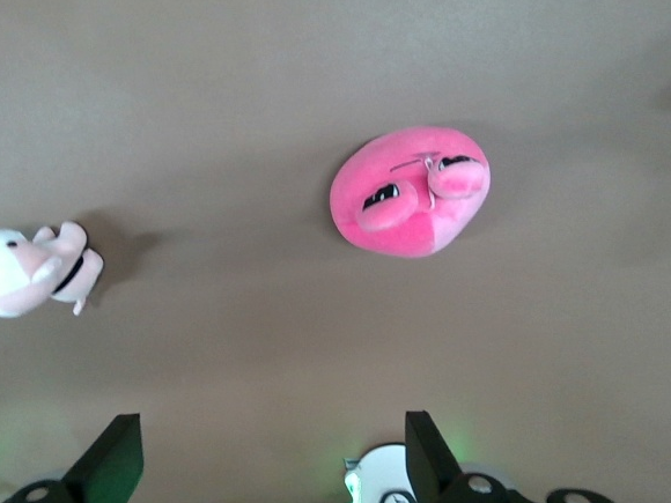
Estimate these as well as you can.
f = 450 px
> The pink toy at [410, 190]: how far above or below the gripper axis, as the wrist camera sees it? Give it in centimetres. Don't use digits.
Nine centimetres up
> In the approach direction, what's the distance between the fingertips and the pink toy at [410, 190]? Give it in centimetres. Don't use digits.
Twenty-eight centimetres
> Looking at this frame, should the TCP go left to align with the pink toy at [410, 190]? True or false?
False
